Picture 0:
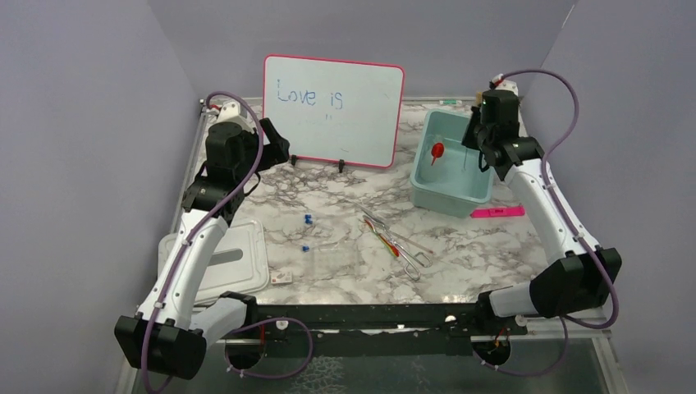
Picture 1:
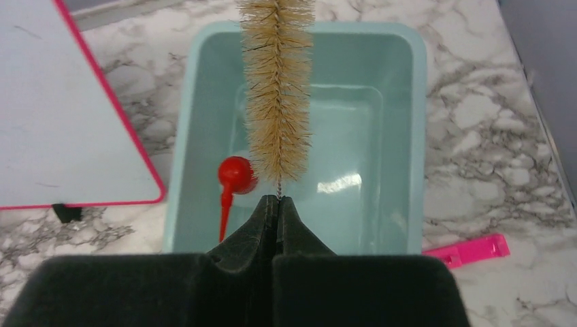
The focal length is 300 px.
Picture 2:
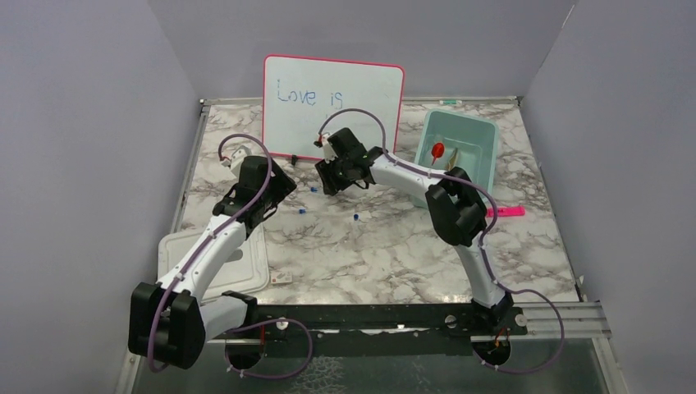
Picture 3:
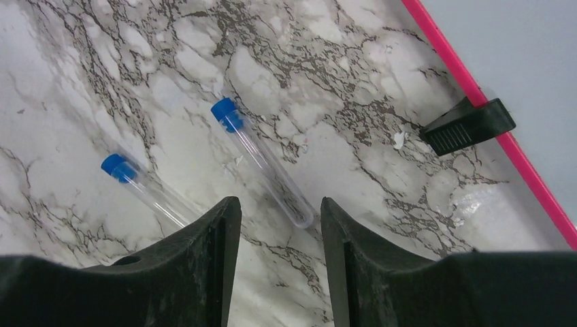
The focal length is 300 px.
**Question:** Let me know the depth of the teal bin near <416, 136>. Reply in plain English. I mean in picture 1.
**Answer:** The image puts the teal bin near <416, 136> at a depth of 240 millimetres.

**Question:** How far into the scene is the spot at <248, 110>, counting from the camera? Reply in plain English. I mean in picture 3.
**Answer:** The spot at <248, 110> is at a depth of 167 millimetres.

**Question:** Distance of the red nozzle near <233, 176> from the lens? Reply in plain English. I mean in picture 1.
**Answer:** Looking through the camera, the red nozzle near <233, 176> is about 249 millimetres away.

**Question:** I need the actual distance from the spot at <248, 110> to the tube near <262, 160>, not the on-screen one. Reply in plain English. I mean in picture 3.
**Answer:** The tube near <262, 160> lies at a distance from the spot at <248, 110> of about 30 millimetres.

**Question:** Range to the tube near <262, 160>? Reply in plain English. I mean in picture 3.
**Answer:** Seen from the camera, the tube near <262, 160> lies at a depth of 171 millimetres.

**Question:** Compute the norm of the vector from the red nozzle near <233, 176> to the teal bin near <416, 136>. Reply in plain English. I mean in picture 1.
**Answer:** distance from the red nozzle near <233, 176> to the teal bin near <416, 136> is roughly 154 millimetres

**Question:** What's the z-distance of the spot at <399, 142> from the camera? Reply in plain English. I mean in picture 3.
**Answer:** The camera depth at the spot at <399, 142> is 155 millimetres.

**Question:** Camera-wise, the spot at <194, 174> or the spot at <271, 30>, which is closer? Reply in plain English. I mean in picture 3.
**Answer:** Of the spot at <194, 174> and the spot at <271, 30>, the lower depth value goes to the spot at <271, 30>.

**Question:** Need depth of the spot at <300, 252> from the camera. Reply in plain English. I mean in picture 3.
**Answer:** The spot at <300, 252> appears at a camera distance of 179 millimetres.

